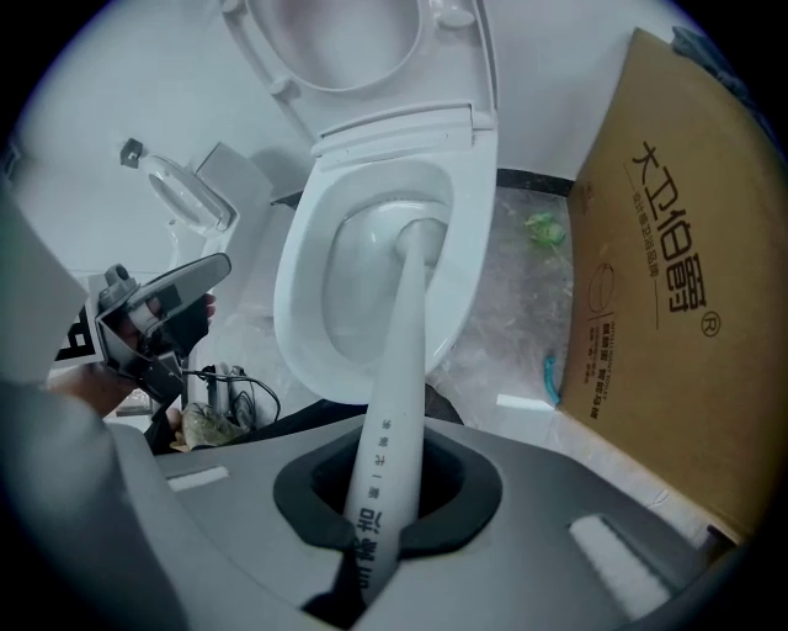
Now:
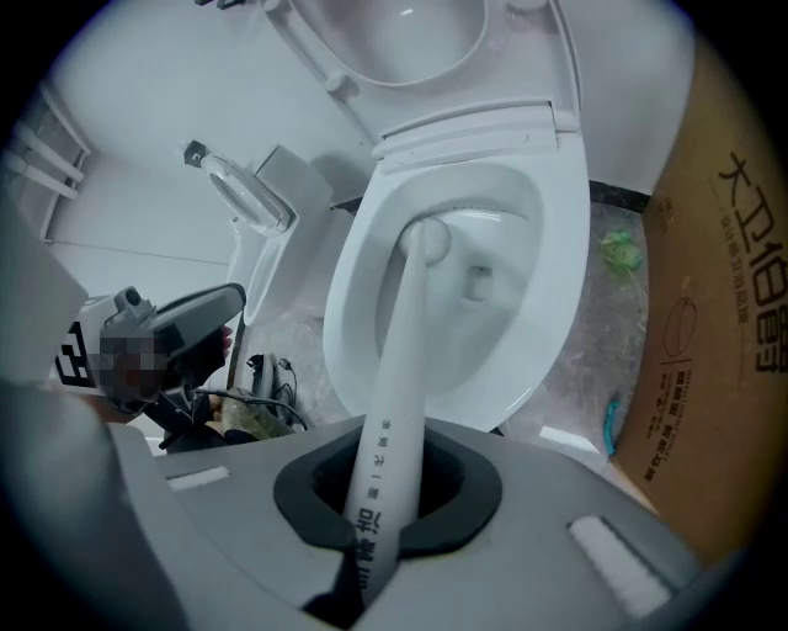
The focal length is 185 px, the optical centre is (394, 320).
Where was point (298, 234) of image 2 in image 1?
[239, 232]
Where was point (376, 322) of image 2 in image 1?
[322, 308]
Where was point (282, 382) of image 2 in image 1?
[238, 391]
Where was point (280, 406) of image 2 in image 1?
[240, 414]
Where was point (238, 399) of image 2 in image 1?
[197, 413]
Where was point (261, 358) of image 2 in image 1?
[213, 368]
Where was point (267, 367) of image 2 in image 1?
[221, 378]
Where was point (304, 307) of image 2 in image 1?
[250, 307]
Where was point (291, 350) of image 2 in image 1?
[242, 356]
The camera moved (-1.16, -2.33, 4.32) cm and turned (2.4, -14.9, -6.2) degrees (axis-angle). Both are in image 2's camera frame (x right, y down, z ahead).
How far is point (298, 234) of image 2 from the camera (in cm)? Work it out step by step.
Match in image 1: (239, 232)
Lens distortion: too large to triangulate
Depth by eye ≈ 65.7 cm
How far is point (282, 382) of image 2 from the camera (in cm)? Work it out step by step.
Match in image 1: (238, 391)
Lens distortion: too large to triangulate
Depth by eye ≈ 116.3 cm
